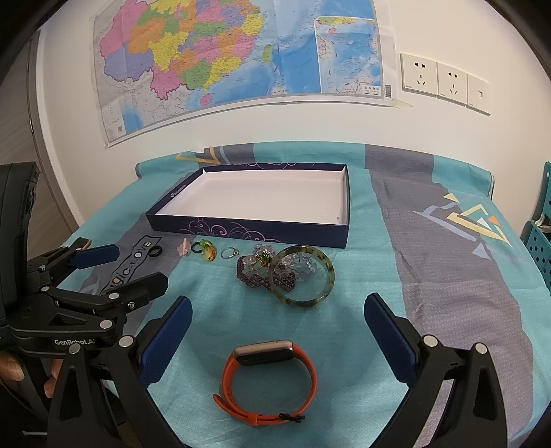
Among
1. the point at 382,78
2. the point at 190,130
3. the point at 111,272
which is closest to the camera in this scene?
the point at 111,272

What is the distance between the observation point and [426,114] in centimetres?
31.5

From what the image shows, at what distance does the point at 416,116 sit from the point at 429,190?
0.18 meters

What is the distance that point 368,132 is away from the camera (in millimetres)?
389

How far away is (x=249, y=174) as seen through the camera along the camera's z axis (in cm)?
40.3

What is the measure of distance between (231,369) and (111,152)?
884mm

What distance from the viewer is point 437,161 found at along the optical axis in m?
0.35

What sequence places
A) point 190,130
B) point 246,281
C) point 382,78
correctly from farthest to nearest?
1. point 190,130
2. point 382,78
3. point 246,281

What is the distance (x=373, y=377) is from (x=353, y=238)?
0.526 ft

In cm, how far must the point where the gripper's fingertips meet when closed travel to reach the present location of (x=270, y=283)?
6.3

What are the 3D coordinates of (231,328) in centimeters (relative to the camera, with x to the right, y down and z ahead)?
(-4.0, 7.9, 17.2)

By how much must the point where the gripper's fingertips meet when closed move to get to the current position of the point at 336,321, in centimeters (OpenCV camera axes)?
(5.0, 3.4, 3.6)

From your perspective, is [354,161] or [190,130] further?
[190,130]

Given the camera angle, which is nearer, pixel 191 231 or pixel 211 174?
pixel 191 231

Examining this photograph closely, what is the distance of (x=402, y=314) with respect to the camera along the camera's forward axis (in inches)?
6.14

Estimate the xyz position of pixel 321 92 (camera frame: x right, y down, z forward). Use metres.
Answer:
(0.095, -0.309, 0.364)

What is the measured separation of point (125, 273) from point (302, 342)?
24.8cm

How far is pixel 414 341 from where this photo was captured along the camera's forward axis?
0.07 m

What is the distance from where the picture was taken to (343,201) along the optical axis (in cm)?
30.8

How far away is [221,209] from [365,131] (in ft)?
1.13

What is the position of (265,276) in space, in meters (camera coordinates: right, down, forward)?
(-0.011, 0.038, 0.207)

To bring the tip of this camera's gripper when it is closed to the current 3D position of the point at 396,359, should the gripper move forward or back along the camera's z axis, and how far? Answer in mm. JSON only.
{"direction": "back", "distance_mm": 61}

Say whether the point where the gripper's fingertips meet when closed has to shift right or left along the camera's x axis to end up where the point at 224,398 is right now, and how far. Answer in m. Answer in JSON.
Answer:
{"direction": "left", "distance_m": 0.040}

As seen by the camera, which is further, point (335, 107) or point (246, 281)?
point (335, 107)

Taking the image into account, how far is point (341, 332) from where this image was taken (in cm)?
15.6

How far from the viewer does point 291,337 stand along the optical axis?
16.0 centimetres

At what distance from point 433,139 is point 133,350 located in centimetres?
56.8
